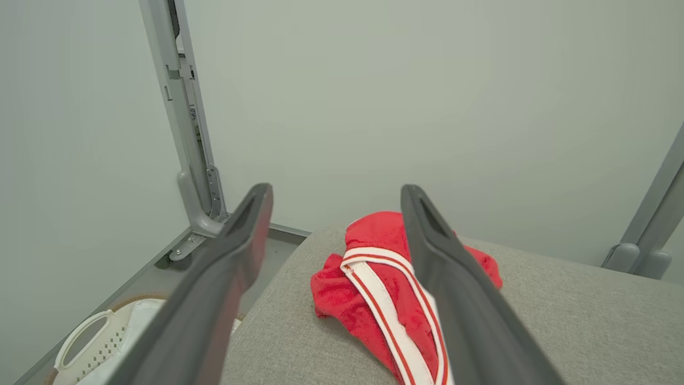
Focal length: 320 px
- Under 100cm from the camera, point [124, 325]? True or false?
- true
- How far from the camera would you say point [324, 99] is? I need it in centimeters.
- Close to 67.9cm.
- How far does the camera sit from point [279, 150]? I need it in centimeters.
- Point [279, 150] sits about 78.3cm away.
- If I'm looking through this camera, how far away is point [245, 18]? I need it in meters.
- Estimated at 0.639m.
